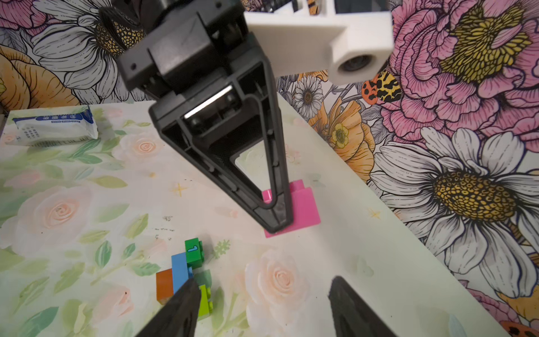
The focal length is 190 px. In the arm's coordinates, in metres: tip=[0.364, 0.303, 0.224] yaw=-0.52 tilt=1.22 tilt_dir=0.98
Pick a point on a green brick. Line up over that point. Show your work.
Green brick: at (193, 245)
Where the gripper would land: (233, 332)
Offset right in the picture ≈ -0.071 m
Offset up in the picture ≈ 0.090 m
Picture right, in the arm's axes = (cos(yaw), sin(yaw)) = (cos(-0.52), sin(-0.52)) = (0.868, -0.497)
Picture up, in the arm's axes = (-sin(yaw), cos(yaw)) = (0.497, 0.868)
Move = offset right × picture right + offset up × picture up = -0.071 × (0.868, -0.497) + 0.090 × (0.497, 0.868) = (-0.017, 0.113) m
Goal = tip + move = (0.364, 0.303) + (-0.017, 0.113) = (0.347, 0.416) m
Distance to move = √((-0.017)² + 0.113²) = 0.114 m
Lined up to begin with (within 0.02 m)? 0.114 ≥ 0.02, so no
